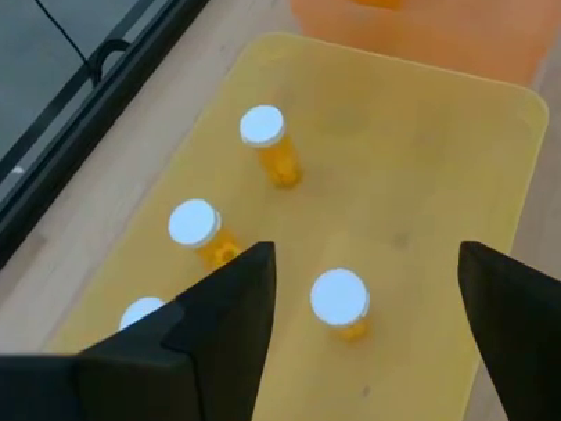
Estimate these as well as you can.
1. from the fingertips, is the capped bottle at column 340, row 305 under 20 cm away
Yes.
